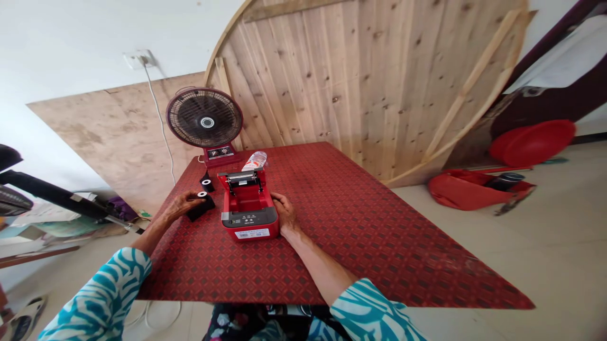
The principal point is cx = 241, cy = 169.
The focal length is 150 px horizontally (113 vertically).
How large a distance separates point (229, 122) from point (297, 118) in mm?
445

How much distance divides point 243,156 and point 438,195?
5.423 ft

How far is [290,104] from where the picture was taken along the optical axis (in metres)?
0.802

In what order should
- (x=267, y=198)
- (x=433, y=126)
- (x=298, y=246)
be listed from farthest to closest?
(x=433, y=126)
(x=267, y=198)
(x=298, y=246)

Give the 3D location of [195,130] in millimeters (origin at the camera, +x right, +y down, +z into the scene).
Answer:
(-182, -205, 608)

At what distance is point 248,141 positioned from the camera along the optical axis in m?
0.922

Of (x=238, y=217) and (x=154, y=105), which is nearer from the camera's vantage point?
(x=238, y=217)

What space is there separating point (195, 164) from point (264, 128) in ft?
1.565

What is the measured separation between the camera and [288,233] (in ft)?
1.080

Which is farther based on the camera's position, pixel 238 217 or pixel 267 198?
pixel 267 198

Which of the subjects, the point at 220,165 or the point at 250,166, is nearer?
the point at 250,166

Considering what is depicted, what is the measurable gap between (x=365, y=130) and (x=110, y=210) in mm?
2147

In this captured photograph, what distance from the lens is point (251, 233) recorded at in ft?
1.082

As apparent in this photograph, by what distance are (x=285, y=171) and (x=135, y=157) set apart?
1.003 meters

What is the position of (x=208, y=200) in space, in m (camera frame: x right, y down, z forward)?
(-0.102, 0.129, 0.473)

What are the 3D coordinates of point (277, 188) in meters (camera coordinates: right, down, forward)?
(0.124, 0.089, 0.517)

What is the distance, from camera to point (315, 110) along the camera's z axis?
0.835m

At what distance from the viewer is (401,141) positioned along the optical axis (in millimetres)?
1010

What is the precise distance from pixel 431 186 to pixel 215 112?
72.87 inches

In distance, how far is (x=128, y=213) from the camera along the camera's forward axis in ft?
4.434

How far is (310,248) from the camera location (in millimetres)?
293

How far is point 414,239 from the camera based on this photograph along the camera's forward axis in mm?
327

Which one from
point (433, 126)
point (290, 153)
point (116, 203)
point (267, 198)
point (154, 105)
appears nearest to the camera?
point (267, 198)
